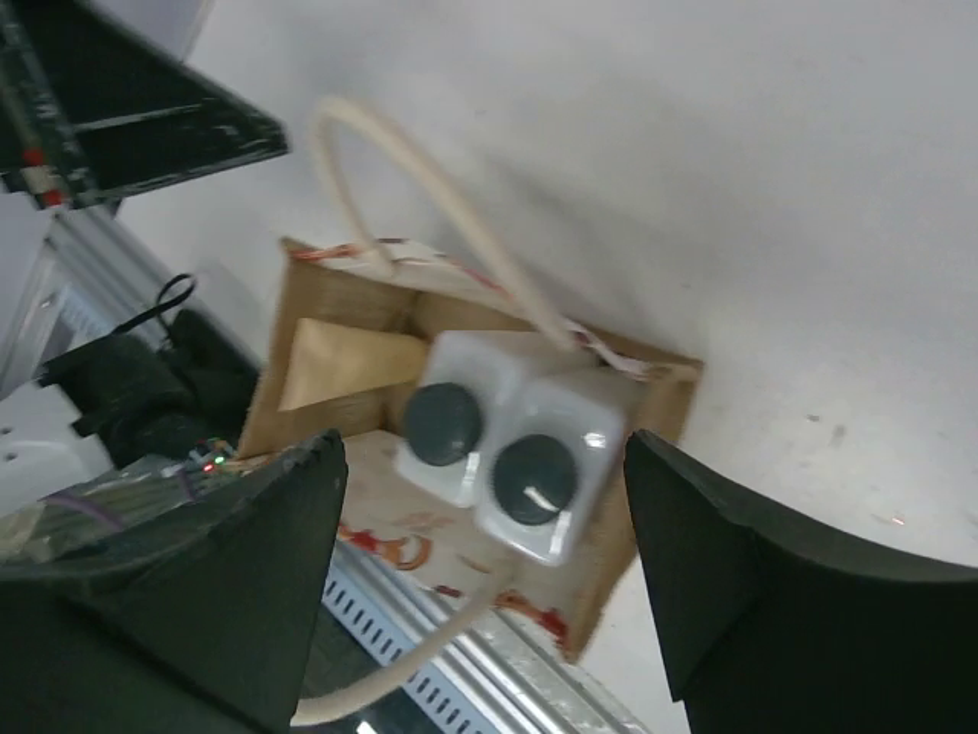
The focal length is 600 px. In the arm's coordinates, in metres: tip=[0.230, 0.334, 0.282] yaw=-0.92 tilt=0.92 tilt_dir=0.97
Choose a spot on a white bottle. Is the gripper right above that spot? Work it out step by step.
White bottle: at (547, 462)
Where the gripper would land: (584, 409)
Error right in the picture: about -0.011 m
Error up in the picture: about -0.021 m
Picture right, in the arm's axes = (cos(yaw), sin(yaw)) = (cos(-0.92), sin(-0.92)) = (0.606, -0.796)
Picture up, in the arm's axes = (-sin(yaw), cos(yaw)) = (0.796, 0.606)
Move = error right * picture right + error up * picture up = -0.011 * (0.606, -0.796) + (-0.021) * (0.796, 0.606) = (-0.023, -0.004) m
Goal = tip + move = (0.230, 0.334) + (-0.023, -0.004) = (0.207, 0.330) m
Length of the move = sqrt((-0.023)^2 + (-0.004)^2) = 0.023 m
Lined up (within 0.02 m)? 0.023 >= 0.02, so no
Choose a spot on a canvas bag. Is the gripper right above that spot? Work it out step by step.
Canvas bag: at (419, 276)
Where the gripper would land: (584, 409)
Error right in the picture: about -0.108 m
Error up in the picture: about 0.067 m
Picture right, in the arm's axes = (cos(yaw), sin(yaw)) = (cos(-0.92), sin(-0.92)) = (0.606, -0.796)
Picture up, in the arm's axes = (-sin(yaw), cos(yaw)) = (0.796, 0.606)
Move = error right * picture right + error up * picture up = -0.108 * (0.606, -0.796) + 0.067 * (0.796, 0.606) = (-0.012, 0.127) m
Goal = tip + move = (0.230, 0.334) + (-0.012, 0.127) = (0.218, 0.461) m
Length of the move = sqrt((-0.012)^2 + 0.127^2) = 0.128 m
Lined up (within 0.02 m)? 0.128 >= 0.02, so no
